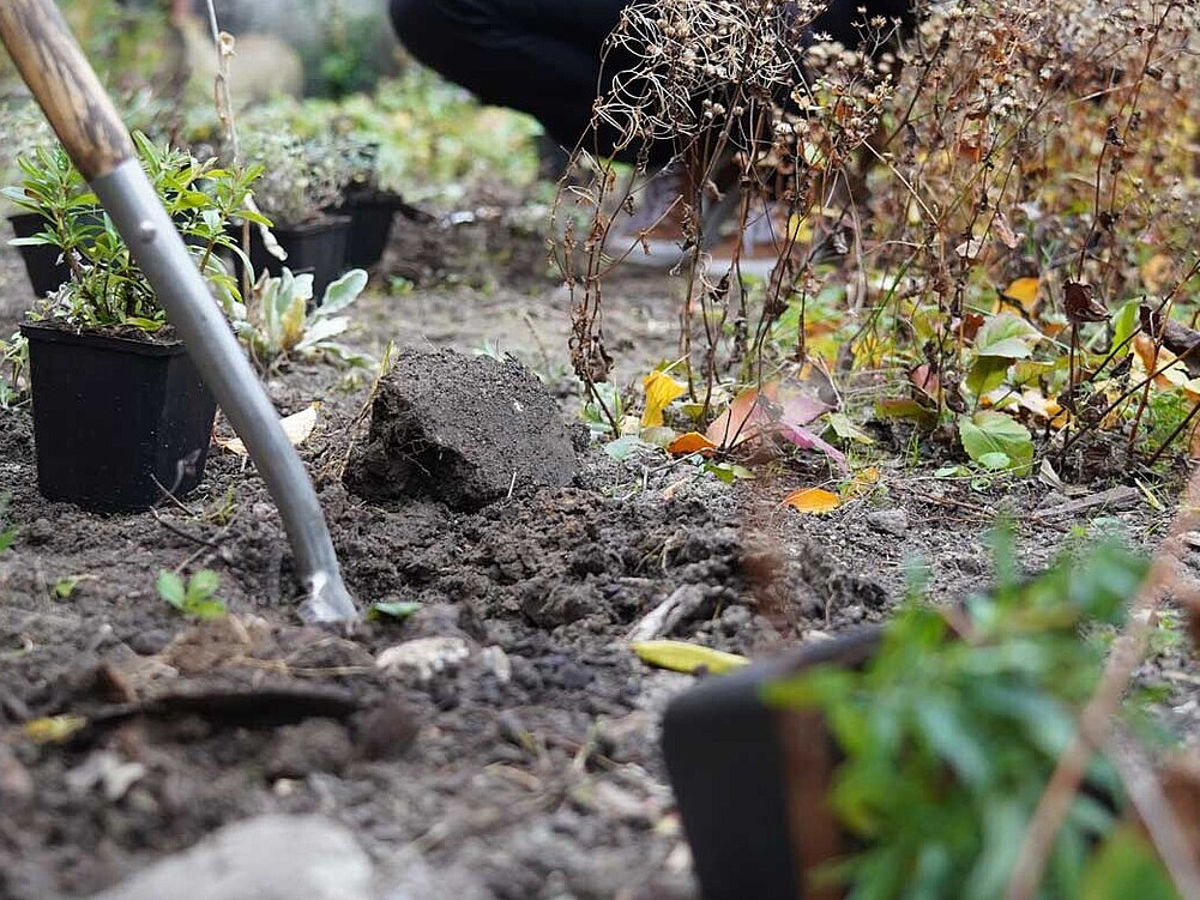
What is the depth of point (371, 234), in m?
4.309
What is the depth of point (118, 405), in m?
2.168
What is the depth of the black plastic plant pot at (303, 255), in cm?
374.4
